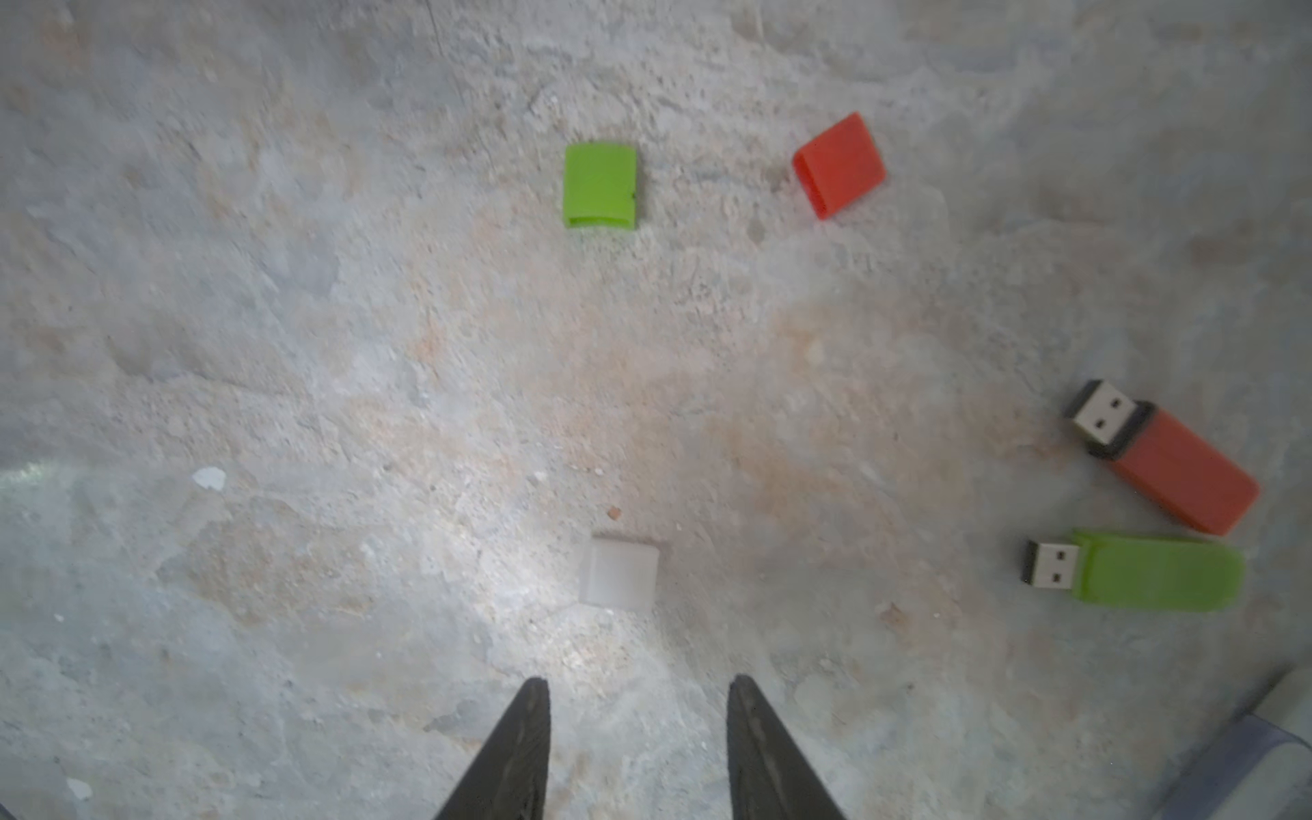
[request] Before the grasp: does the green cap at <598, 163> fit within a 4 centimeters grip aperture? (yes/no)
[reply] Yes
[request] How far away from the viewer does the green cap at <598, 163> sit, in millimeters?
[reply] 116 millimeters
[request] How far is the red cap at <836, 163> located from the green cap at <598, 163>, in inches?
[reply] 2.3 inches
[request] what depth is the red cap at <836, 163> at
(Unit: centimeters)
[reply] 11.5 centimeters
